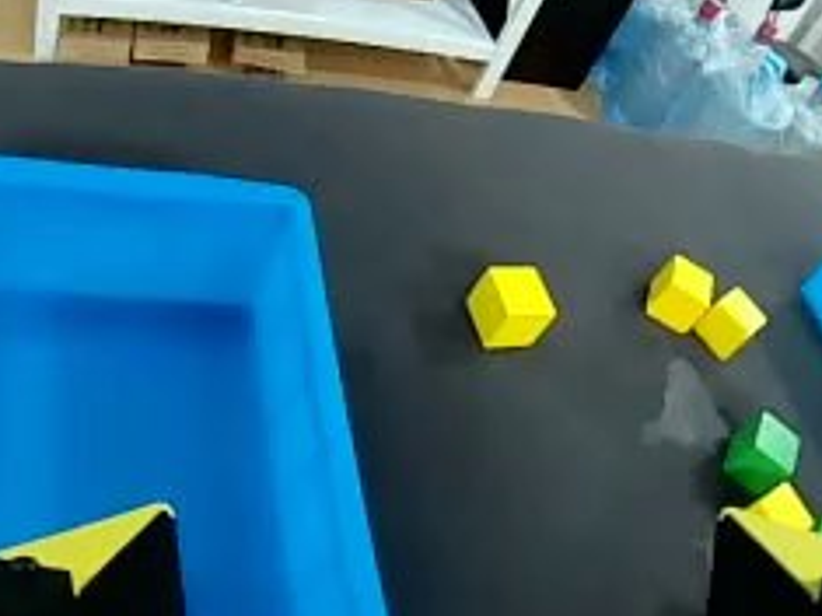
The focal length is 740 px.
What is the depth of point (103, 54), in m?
1.412
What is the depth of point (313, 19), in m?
1.564
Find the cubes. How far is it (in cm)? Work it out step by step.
Position in the image: (508, 306)
Opposite edges: (466, 309), (557, 309)
Apparent size = 557 - 466 = 91 px
Physical size ≈ 4.6 cm
Depth = focal length · physical size / apparent size = 740 · 4.6 / 91 = 37.4 cm
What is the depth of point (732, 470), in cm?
37.1
